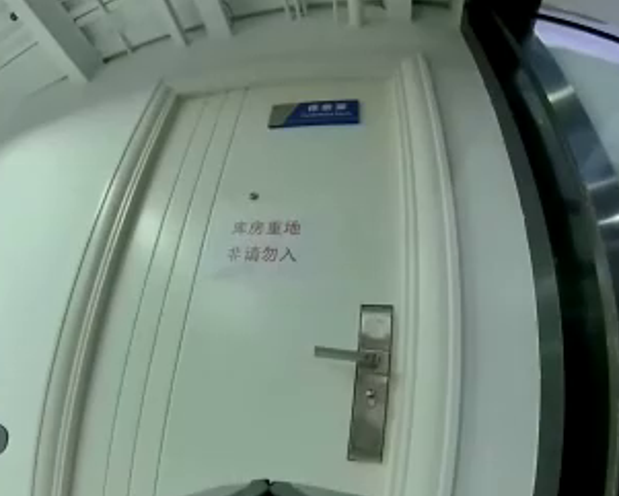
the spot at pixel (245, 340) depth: 69.4 cm
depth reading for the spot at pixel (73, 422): 59.9 cm
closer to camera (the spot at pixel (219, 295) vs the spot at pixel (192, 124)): the spot at pixel (219, 295)
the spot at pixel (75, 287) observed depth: 78.7 cm
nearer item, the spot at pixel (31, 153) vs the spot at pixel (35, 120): the spot at pixel (31, 153)
